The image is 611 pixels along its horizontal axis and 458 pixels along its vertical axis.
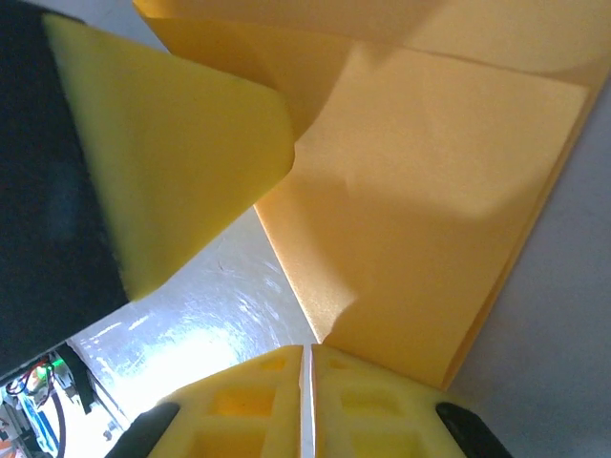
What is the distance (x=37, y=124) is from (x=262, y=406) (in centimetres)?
6.0

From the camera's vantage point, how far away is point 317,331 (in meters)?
0.096

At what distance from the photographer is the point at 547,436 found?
6.6 cm

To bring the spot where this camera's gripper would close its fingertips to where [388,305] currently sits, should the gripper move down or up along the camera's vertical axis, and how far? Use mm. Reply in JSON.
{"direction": "up", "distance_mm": 18}

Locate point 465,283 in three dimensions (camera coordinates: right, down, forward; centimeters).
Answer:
(2.9, 1.0, 6.6)

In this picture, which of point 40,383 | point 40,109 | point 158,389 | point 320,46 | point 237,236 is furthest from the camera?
point 40,383

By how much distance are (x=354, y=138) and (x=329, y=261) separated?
0.029m

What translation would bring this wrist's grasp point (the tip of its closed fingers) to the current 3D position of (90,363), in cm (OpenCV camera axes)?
(-17.0, 7.3, 20.0)

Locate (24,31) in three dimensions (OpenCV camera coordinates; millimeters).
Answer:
(-28, -20, 38)

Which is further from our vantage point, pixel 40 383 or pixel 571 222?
pixel 40 383

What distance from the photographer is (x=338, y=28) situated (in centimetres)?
6.5

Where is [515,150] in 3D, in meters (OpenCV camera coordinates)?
(0.031, -0.011, 0.054)

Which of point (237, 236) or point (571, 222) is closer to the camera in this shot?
point (571, 222)

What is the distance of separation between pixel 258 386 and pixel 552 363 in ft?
0.169

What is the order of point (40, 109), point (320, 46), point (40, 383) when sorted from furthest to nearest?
point (40, 383), point (320, 46), point (40, 109)

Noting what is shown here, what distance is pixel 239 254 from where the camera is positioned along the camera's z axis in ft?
0.355

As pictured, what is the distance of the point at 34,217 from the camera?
0.043m

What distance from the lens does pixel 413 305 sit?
0.245 feet

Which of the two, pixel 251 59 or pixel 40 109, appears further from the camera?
pixel 251 59

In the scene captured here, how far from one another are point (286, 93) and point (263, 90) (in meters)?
0.012

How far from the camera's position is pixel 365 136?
0.227 feet

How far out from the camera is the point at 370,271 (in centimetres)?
7.9

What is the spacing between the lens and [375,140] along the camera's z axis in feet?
0.223

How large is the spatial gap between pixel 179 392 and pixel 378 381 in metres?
0.038

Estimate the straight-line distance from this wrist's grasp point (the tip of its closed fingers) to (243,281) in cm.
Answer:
3.2

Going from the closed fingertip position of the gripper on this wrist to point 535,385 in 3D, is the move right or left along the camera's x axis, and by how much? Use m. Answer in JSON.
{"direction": "right", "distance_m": 0.039}

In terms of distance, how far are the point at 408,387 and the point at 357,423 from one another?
15 millimetres
